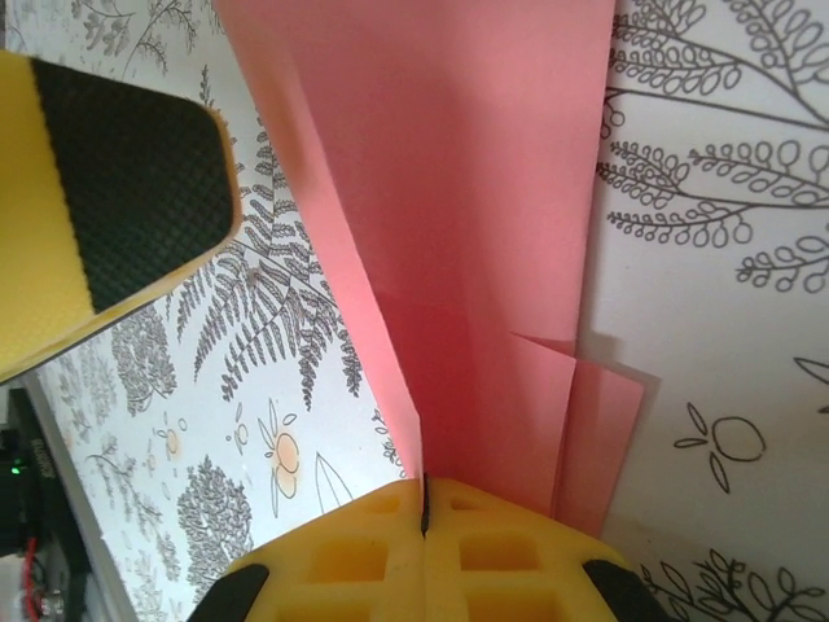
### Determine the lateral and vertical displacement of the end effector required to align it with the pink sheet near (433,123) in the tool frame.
The in-plane displacement from the gripper axis to the pink sheet near (433,123) amounts to 0.1 in right and 2.5 in up.

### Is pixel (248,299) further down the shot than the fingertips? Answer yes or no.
No.

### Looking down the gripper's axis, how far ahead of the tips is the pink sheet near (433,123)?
The forward distance from the fingertips along the gripper's axis to the pink sheet near (433,123) is 0.8 in.

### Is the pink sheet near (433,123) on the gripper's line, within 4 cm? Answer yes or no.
No.

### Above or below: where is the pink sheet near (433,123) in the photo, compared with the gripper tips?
The pink sheet near (433,123) appears above the gripper tips in the photo.

